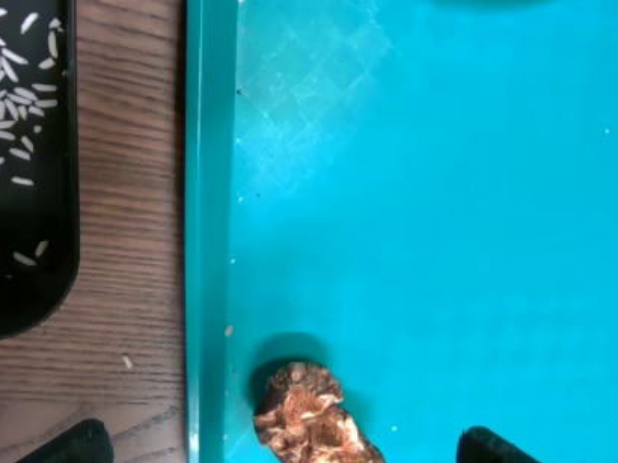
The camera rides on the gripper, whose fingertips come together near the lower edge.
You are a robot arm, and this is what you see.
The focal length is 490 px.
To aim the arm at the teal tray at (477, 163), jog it 0.08m to the right and 0.03m up.
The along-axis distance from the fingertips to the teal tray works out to 0.12m.
